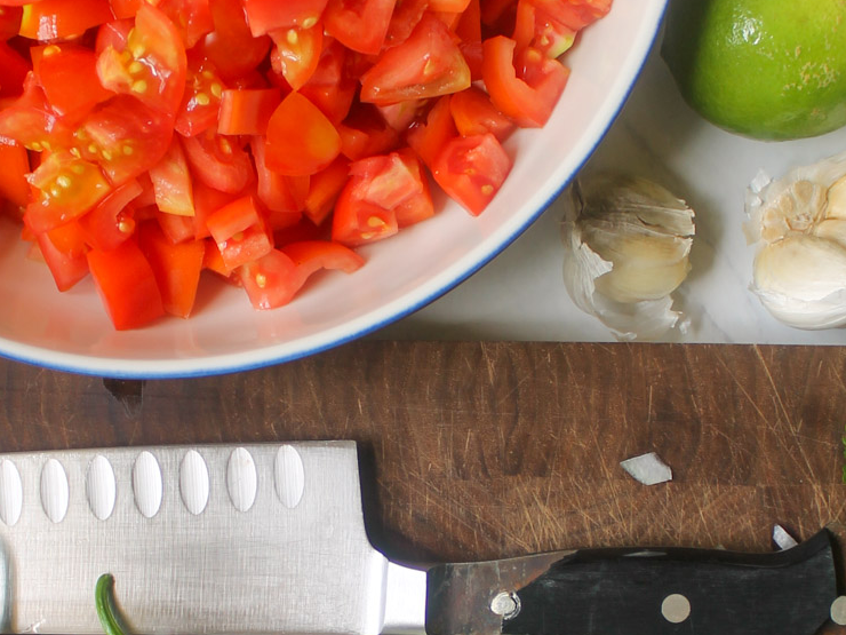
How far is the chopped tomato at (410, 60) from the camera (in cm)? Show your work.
Edge pixels: (361, 77), (471, 77)
True size ≈ 2.6 cm
Apparent size = 471 − 361 = 110 px
Focal length ≈ 2970 px
Distance from the camera = focal length × true size / apparent size = 2970 × 2.6 / 110 = 70.2 cm
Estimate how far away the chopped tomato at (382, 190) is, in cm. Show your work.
Edge pixels: (332, 230), (433, 202)
True size ≈ 2.6 cm
Apparent size = √((433 − 332)² + (230 − 202)²) = 105 px
Distance from the camera = focal length × true size / apparent size = 2970 × 2.6 / 105 = 73.5 cm
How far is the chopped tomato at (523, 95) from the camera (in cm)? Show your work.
Edge pixels: (482, 45), (565, 86)
True size ≈ 2.2 cm
Apparent size = √((565 − 482)² + (86 − 45)²) = 93 px
Distance from the camera = focal length × true size / apparent size = 2970 × 2.2 / 93 = 70.3 cm
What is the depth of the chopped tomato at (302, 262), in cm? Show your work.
Edge pixels: (251, 303), (357, 252)
True size ≈ 2.9 cm
Apparent size = √((357 − 251)² + (303 − 252)²) = 118 px
Distance from the camera = focal length × true size / apparent size = 2970 × 2.9 / 118 = 73.0 cm
